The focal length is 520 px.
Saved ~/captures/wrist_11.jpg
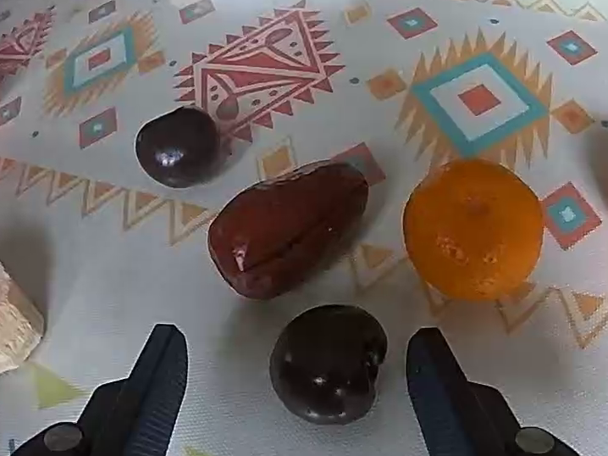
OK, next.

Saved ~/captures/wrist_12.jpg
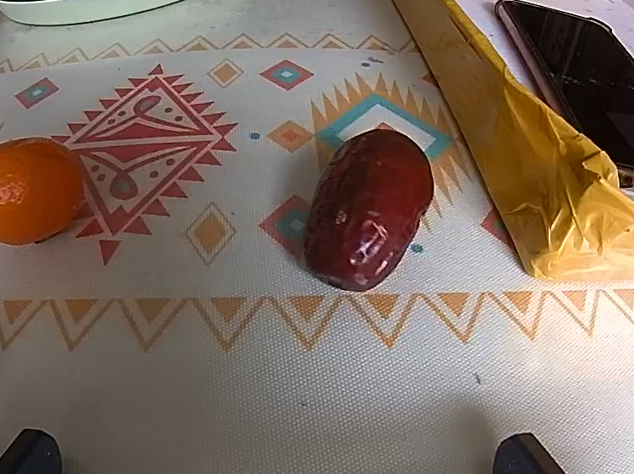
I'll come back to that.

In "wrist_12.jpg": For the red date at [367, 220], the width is 29 millimeters.
